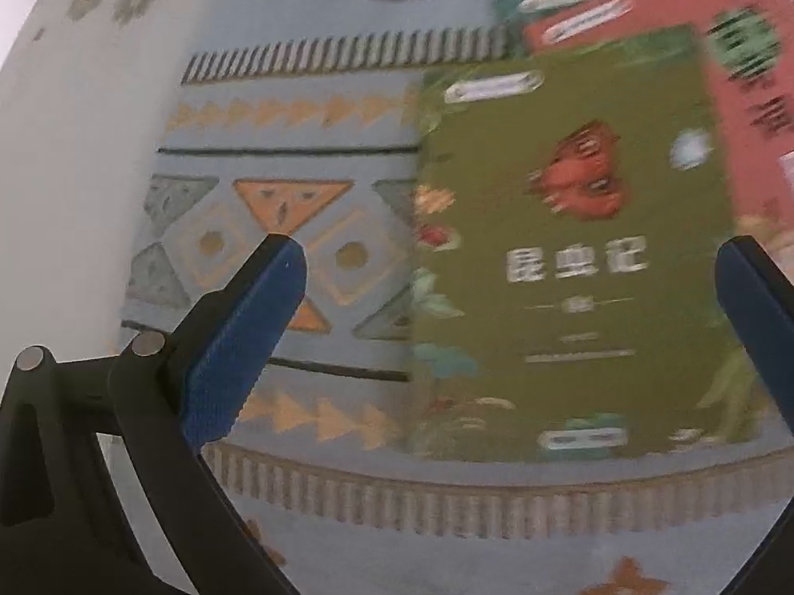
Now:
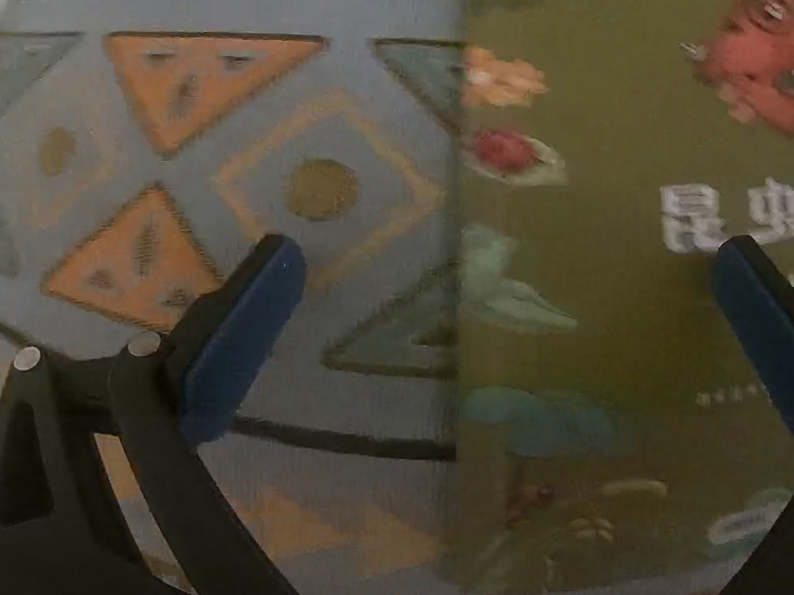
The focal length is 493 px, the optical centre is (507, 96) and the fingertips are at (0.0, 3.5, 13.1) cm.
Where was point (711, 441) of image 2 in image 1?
[534, 382]
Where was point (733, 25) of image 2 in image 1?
[559, 156]
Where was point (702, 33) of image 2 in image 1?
[540, 163]
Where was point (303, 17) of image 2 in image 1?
[339, 170]
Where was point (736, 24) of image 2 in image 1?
[561, 155]
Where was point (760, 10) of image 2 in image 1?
[578, 144]
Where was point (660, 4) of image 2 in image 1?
[517, 149]
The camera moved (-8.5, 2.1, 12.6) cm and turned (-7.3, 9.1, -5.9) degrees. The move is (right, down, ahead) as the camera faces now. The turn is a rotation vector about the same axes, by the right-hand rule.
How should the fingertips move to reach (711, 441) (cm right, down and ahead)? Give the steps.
Match in image 1: (534, 382)
Lens distortion: too large to triangulate
Depth by eye ≈ 9.5 cm
Right of the camera ≈ 5.2 cm
Down from the camera ≈ 8.8 cm
From the fingertips = (right, down, depth) − fingertips = (5.2, 8.8, 9.5) − (0.0, 3.5, 13.1) = (5.2, 5.3, -3.6) cm
Is that point where the fingertips would close? no
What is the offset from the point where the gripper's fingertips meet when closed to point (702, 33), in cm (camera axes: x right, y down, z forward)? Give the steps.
Match in image 1: (540, 163)
Lens distortion: small
With the camera's turn undone = (540, 163) rotated by (7.3, -9.1, 5.9) degrees = (458, 99)
Shift in x = 458 − 702 = -244 px
Pixels from centre = 458 − 507 = -49 px
Depth = (focal length × move right − pixels from centre × move ahead) ÷ shift = (493 × (-8.5) − (-49) × 12.6) ÷ (-244) = (-4190.5 − (-617.4)) ÷ (-244) = -3573.1 ÷ (-244) = 14.6 cm
Right of the camera ≈ 6.1 cm
Down from the camera ≈ -2.0 cm
From the fingertips = (right, down, depth) − fingertips = (6.1, -2.0, 14.6) − (0.0, 3.5, 13.1) = (6.1, -5.5, 1.5) cm
Is that point where the fingertips would close? no
